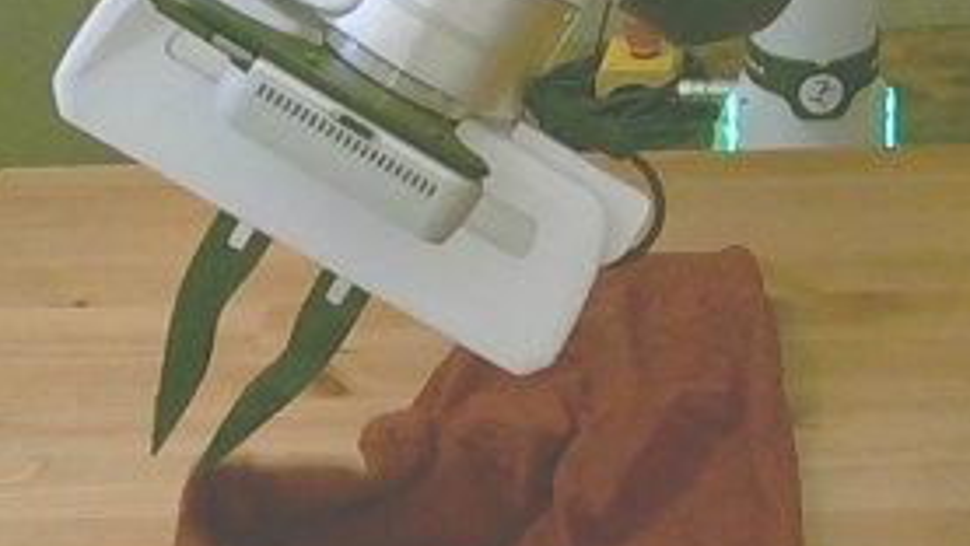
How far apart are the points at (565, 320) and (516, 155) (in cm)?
6.3
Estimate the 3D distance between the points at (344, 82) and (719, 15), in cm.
16.0
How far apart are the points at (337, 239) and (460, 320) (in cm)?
5.2
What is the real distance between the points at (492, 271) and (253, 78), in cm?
10.6
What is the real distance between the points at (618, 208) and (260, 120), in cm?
13.0
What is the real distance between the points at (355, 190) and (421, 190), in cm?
2.3
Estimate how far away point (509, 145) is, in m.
0.48
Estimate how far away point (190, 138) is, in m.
0.47
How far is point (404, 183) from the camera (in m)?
0.48
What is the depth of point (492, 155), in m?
0.48
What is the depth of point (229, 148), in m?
0.47
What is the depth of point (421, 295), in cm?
49.0
